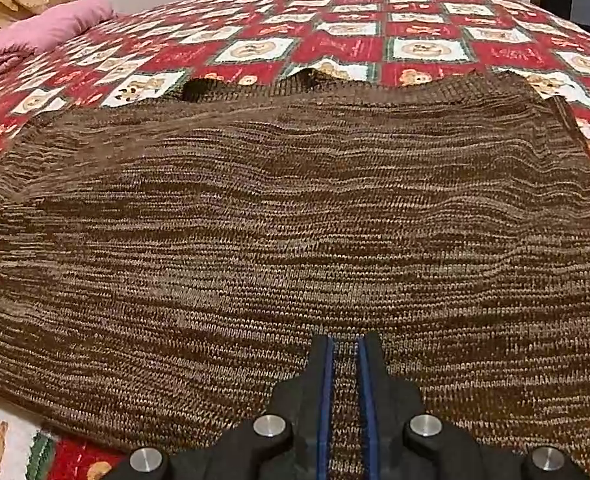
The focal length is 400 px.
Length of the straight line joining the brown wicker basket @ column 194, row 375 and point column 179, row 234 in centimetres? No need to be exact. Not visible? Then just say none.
none
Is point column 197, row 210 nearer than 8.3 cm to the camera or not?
no
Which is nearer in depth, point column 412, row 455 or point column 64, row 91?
point column 412, row 455
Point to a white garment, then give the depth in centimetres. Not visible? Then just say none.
none
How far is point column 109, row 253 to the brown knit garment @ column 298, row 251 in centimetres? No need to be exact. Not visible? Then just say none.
8 cm
